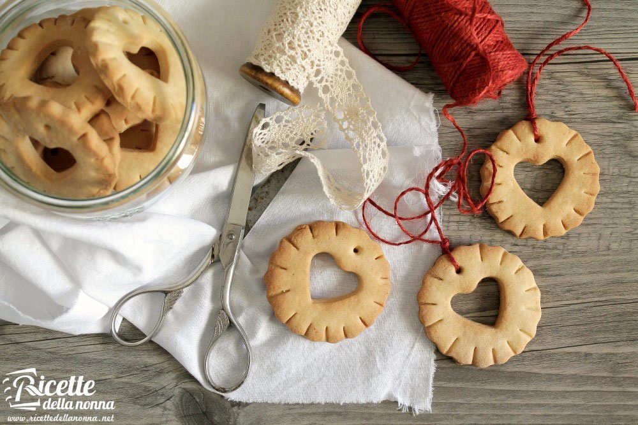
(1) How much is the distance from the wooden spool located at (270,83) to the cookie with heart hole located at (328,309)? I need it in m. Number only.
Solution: 0.130
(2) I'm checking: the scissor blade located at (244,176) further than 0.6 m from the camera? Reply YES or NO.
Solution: NO
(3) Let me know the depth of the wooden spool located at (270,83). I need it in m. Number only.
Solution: 0.357
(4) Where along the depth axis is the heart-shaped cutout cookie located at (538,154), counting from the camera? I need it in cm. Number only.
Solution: 39.5
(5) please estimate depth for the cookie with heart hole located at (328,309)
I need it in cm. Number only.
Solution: 38.1
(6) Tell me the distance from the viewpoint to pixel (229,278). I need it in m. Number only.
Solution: 0.379
